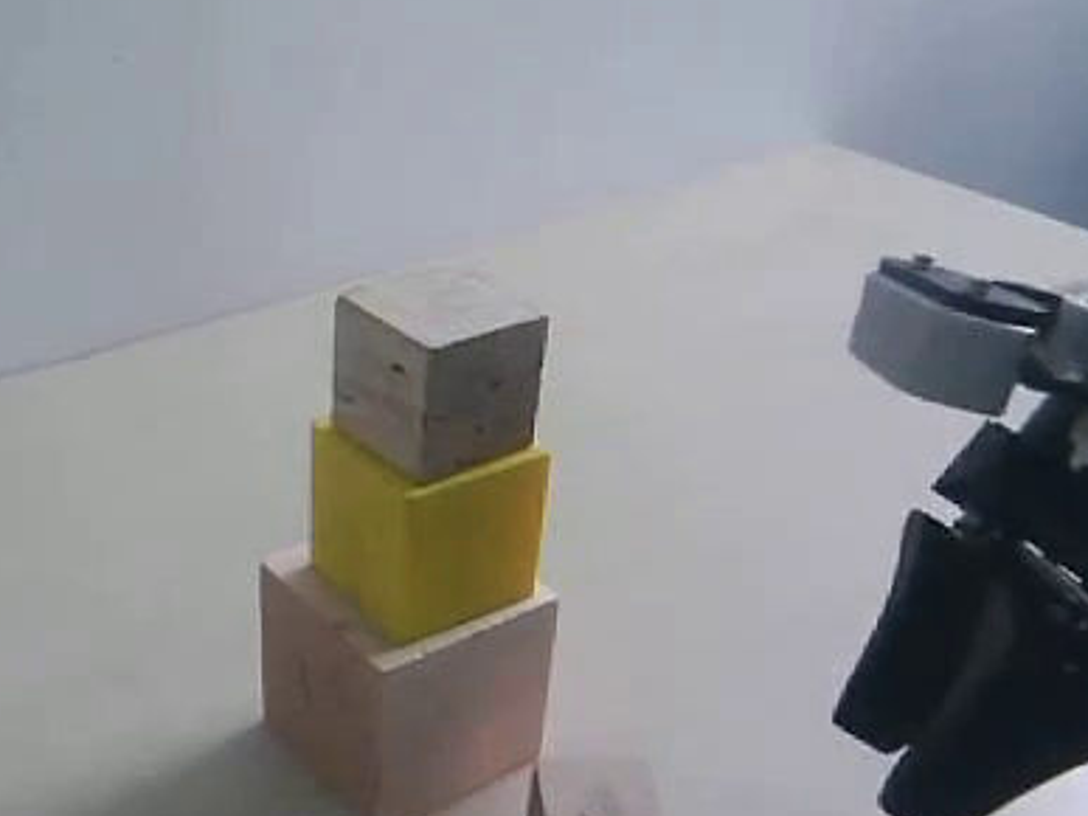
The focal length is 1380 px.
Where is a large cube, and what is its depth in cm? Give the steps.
Pixel: (411, 727)
Endpoints: (263, 674), (540, 722)
Span in pixels = √((540 − 263)² + (722 − 674)²) = 281 px
Physical span ≈ 10.9 cm
Depth = focal length × physical span ÷ span in pixels = 1380 × 10.9 ÷ 281 = 53.5 cm
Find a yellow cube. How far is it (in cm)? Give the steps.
Pixel: (437, 552)
Endpoints: (314, 527), (537, 554)
Span in pixels = √((537 − 314)² + (554 − 527)²) = 225 px
Physical span ≈ 8.0 cm
Depth = focal length × physical span ÷ span in pixels = 1380 × 8.0 ÷ 225 = 49.1 cm
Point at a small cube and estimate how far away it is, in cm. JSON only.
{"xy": [437, 350], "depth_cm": 41.8}
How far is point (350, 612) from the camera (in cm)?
48.9
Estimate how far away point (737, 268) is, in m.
0.938
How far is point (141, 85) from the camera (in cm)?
75.6
